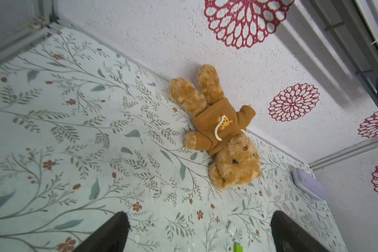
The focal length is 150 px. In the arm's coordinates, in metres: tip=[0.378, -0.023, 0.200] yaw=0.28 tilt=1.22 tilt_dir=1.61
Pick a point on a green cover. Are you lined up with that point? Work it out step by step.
Green cover: at (238, 249)
Going straight down, the gripper lands at: (130, 245)
Offset right in the picture ~ 0.218 m
Offset up in the picture ~ 0.003 m
Picture right, in the arm's axes = (cos(yaw), sin(yaw)) = (cos(0.28), sin(0.28)) = (0.961, 0.276)
Picture up, in the arm's axes = (-sin(yaw), cos(yaw)) = (-0.276, 0.961)
Move = offset right * picture right + offset up * picture up = 0.218 * (0.961, 0.276) + 0.003 * (-0.276, 0.961) = (0.209, 0.063) m
New position = tip + move = (0.378, -0.023) + (0.209, 0.063) = (0.587, 0.040) m
Length of the move = sqrt(0.209**2 + 0.063**2) = 0.218 m
Lined up (within 0.02 m)? 0.218 >= 0.02, so no
